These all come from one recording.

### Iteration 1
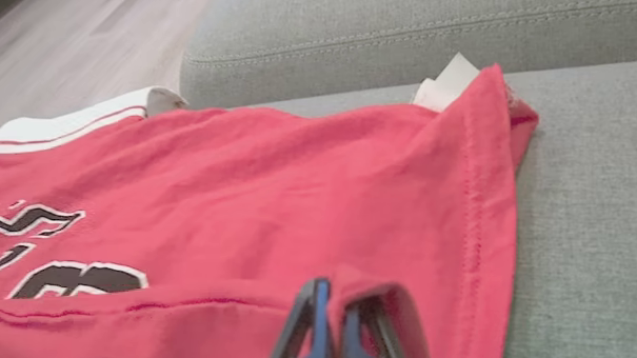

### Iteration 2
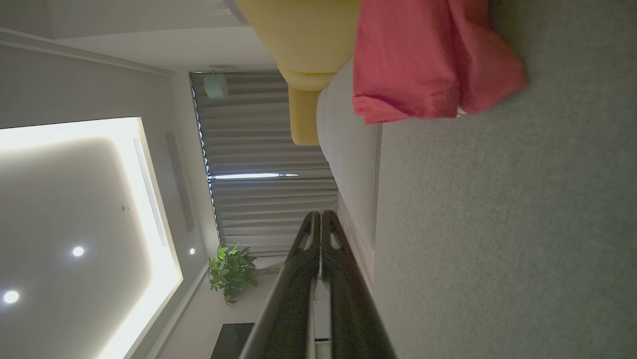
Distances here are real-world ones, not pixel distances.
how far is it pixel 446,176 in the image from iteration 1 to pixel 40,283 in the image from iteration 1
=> ~0.180 metres
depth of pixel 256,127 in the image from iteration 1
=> It's roughly 0.279 metres from the lens.
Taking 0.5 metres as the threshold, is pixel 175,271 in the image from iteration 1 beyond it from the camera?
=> no
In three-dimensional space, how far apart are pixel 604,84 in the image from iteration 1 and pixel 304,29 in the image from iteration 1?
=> ~0.267 metres
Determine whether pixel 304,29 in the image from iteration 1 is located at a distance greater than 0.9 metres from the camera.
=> no
